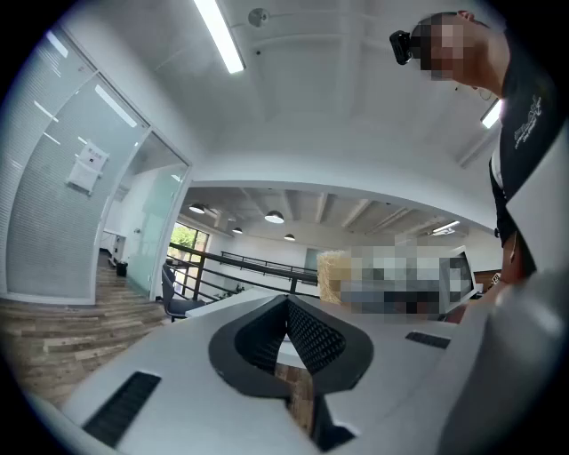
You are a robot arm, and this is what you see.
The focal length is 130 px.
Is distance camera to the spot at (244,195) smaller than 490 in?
yes
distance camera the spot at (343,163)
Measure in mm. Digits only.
1819
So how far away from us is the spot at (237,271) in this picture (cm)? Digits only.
693
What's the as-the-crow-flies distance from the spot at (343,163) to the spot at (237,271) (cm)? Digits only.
698
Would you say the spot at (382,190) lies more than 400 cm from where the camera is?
no
